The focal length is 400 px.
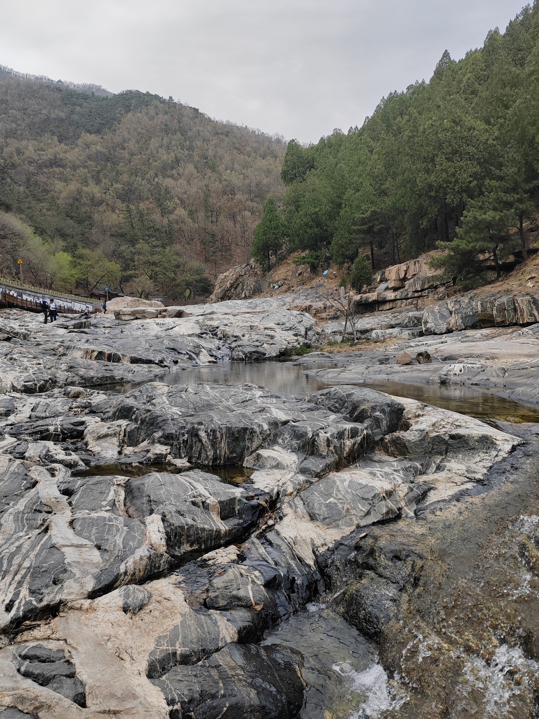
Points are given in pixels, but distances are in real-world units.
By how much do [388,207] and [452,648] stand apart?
36955 mm

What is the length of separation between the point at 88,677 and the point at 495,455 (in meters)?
6.15

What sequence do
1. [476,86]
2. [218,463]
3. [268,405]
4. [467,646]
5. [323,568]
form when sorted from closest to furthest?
[467,646] < [323,568] < [218,463] < [268,405] < [476,86]

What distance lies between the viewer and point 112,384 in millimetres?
15921

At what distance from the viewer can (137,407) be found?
875cm

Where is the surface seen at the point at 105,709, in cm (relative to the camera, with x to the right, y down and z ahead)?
(-101, 216, 249)

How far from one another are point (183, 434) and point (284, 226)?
4885 cm

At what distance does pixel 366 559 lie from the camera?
4273 millimetres

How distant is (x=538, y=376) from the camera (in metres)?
10.8

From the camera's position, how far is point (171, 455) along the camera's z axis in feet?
23.7

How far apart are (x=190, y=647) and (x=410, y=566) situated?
7.46ft

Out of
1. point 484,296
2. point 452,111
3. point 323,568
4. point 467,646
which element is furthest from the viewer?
point 452,111

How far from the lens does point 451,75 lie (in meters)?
35.5

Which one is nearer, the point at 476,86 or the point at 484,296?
the point at 484,296

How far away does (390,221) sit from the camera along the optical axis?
3752 cm

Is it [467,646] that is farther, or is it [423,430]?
[423,430]

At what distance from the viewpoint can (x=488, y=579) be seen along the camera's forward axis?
12.4 ft

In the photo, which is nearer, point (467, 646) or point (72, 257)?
point (467, 646)

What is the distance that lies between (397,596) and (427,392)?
8893 mm

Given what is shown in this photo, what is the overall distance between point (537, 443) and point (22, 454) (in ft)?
29.0

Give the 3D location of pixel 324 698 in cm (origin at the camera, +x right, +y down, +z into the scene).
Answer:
(41, 250, 293)

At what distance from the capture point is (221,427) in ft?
23.8

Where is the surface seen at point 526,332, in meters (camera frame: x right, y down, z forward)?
(11.73, -1.23, 18.21)
